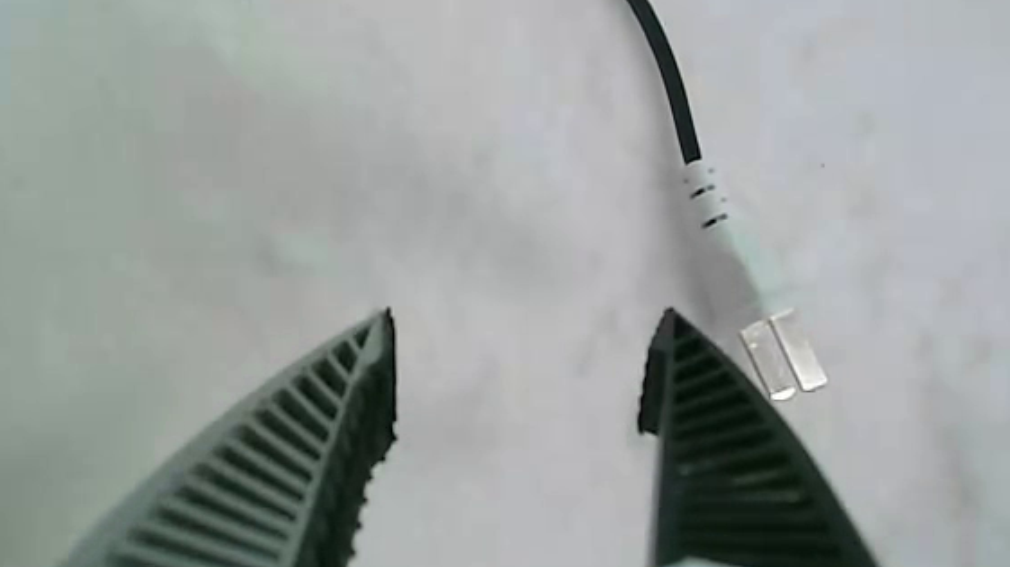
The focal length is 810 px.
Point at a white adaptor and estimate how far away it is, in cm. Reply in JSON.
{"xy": [749, 290], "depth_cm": 16.5}
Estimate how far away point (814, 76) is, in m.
0.19
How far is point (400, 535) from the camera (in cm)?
17.4
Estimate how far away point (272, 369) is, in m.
0.18
